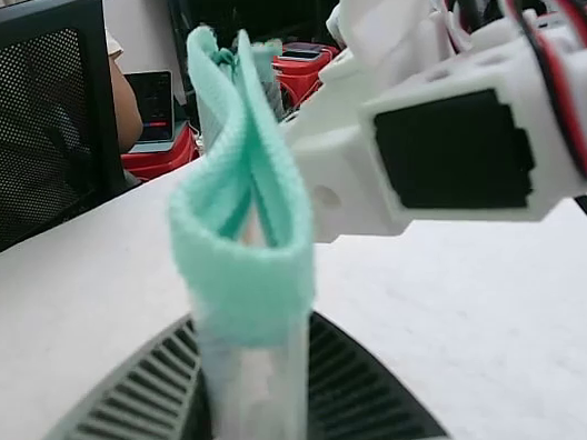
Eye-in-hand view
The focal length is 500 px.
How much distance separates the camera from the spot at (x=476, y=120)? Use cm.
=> 11.2 centimeters.
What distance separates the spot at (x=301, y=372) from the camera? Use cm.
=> 10.1 centimeters.
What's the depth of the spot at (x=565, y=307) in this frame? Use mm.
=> 327 millimeters.
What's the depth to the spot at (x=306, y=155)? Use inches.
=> 6.0 inches.
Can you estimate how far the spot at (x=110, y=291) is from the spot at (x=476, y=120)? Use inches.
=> 12.4 inches.
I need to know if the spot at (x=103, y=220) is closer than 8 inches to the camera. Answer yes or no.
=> No.
